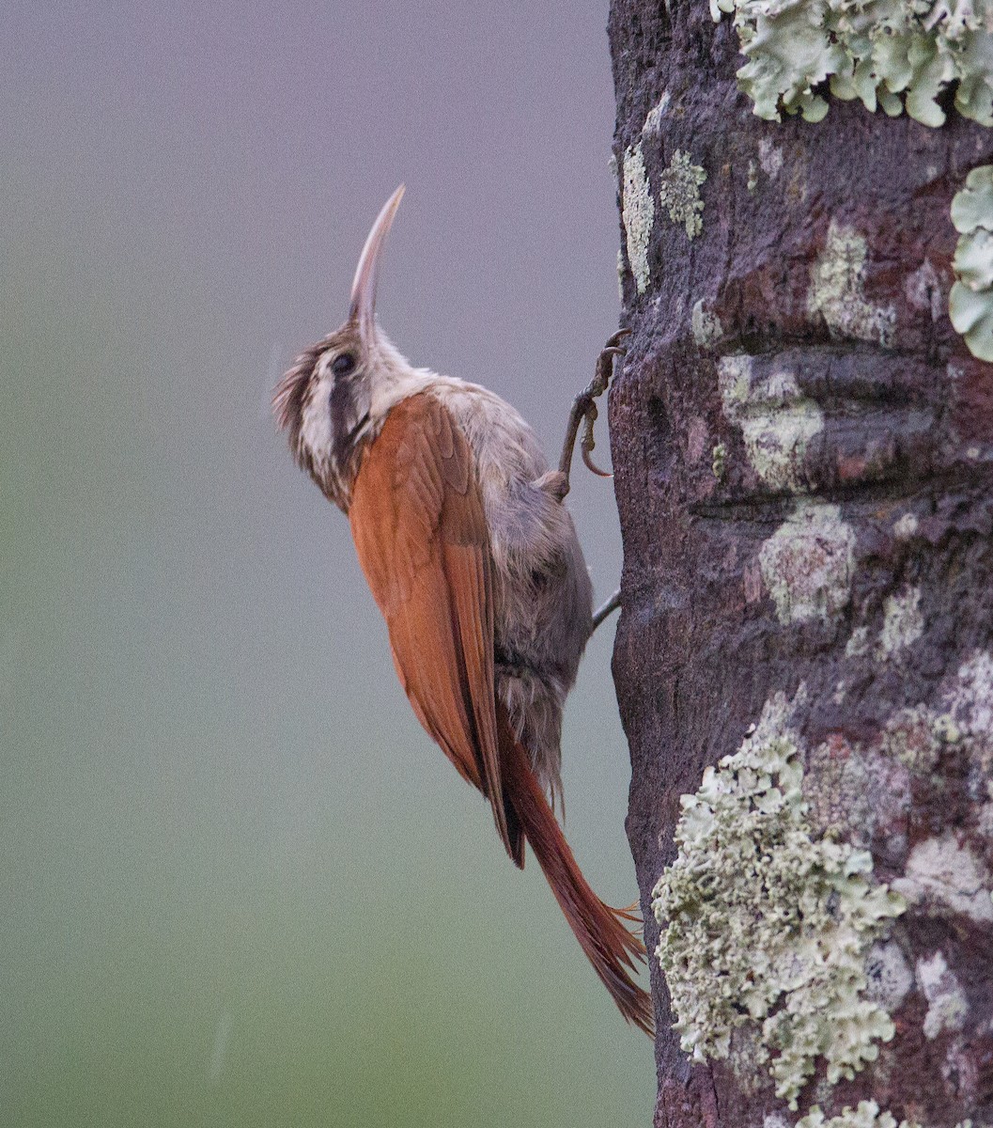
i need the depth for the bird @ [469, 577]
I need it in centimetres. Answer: 38.0 centimetres.
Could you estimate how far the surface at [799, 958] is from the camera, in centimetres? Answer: That's 26.1 centimetres.
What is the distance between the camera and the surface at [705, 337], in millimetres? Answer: About 277 millimetres.
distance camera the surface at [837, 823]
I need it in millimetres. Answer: It's roughly 260 millimetres from the lens.
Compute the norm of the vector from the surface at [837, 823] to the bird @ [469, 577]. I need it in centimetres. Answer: I get 13.4 centimetres.
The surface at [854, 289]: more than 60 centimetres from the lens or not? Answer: Nope
